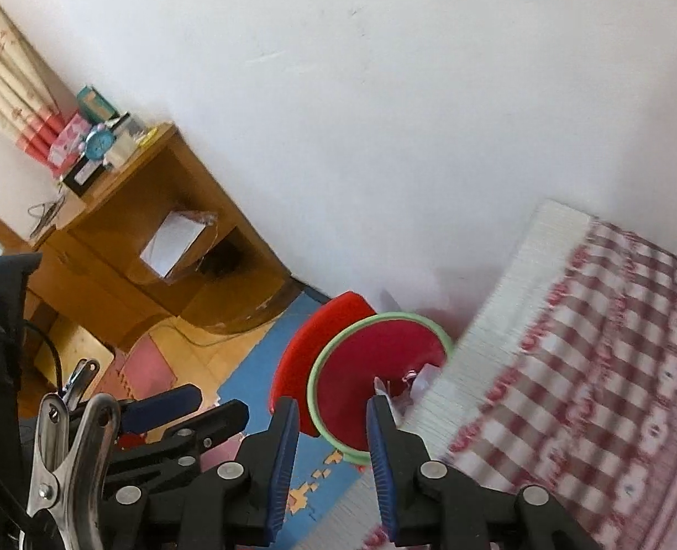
Relative to the camera, is the spot at pixel (x=154, y=249) farther off than the spot at pixel (x=239, y=285)?
no
What depth does the camera see the spot at pixel (x=431, y=299) at? (Unit: cm)
roughly 61.0 cm
What depth does the camera see the spot at pixel (x=390, y=114) at? (Unit: cm)
roughly 31.8 cm
Which of the spot at pixel (x=57, y=279) and the spot at pixel (x=274, y=166) is the camera farther from?
the spot at pixel (x=57, y=279)
Can you tell how far the spot at pixel (x=530, y=548) is from the camera? (Unit: cm)
roughly 4.5 cm
